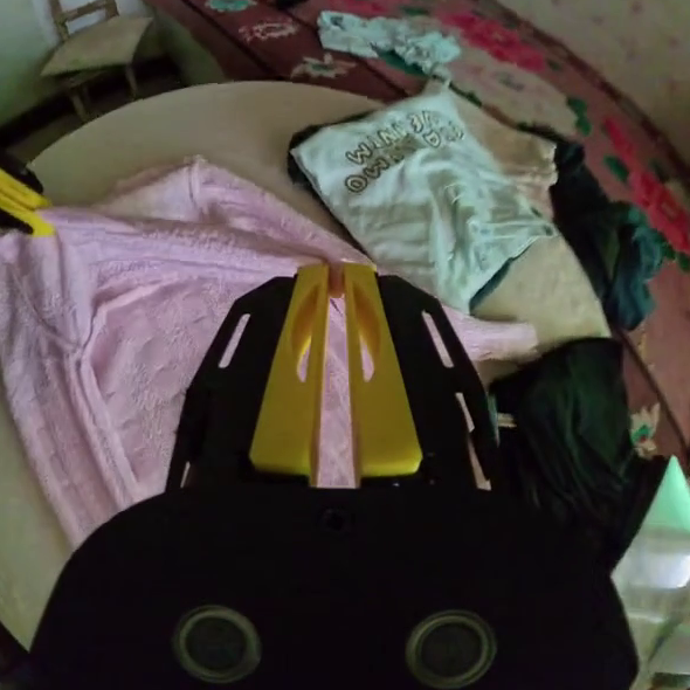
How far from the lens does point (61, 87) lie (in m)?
0.672

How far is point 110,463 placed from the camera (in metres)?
0.242

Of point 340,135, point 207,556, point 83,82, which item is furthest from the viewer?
point 83,82

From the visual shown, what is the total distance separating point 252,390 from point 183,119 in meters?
0.466

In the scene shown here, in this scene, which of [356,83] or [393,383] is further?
[356,83]

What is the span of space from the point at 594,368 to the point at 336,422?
31.9cm

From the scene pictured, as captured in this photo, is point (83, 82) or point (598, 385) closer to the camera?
point (598, 385)

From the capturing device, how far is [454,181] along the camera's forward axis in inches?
12.58

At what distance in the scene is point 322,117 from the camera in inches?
15.41

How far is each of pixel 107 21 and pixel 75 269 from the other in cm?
146.9

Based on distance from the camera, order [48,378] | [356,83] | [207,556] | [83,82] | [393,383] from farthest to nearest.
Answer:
[83,82], [356,83], [48,378], [393,383], [207,556]

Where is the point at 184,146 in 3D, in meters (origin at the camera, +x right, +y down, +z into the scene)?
(-0.211, -0.247, 0.339)

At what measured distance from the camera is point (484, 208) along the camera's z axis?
32.4 cm

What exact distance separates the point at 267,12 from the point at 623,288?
102.7cm

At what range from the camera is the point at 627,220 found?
408 mm

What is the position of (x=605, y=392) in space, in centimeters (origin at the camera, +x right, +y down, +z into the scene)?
(32.0, 7.6, 33.9)

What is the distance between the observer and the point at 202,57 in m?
0.687

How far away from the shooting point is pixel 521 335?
0.335 m

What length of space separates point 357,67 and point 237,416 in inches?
28.94

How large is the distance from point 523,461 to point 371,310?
29.5 cm

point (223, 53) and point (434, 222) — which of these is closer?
point (434, 222)

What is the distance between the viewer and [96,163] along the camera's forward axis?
1.026ft

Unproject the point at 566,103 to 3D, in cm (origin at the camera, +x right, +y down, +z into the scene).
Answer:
(73.5, -72.0, 71.7)
